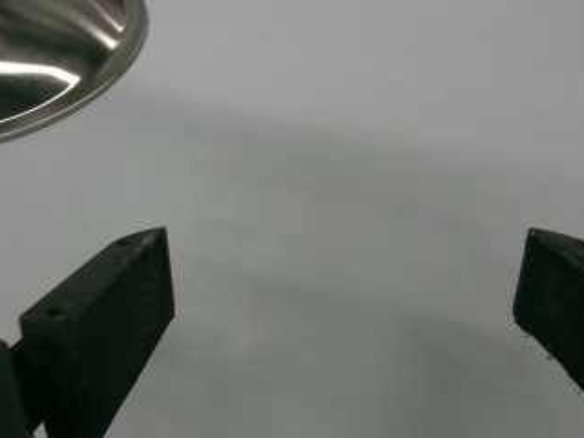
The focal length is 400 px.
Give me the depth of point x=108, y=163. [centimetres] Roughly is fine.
The depth is 15 centimetres.
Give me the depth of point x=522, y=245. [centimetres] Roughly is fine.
The depth is 13 centimetres.
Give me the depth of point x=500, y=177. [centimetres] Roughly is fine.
The depth is 15 centimetres.
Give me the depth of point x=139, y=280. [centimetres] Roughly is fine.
The depth is 7 centimetres.
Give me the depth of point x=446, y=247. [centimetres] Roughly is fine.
The depth is 13 centimetres.
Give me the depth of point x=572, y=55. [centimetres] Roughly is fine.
The depth is 19 centimetres.
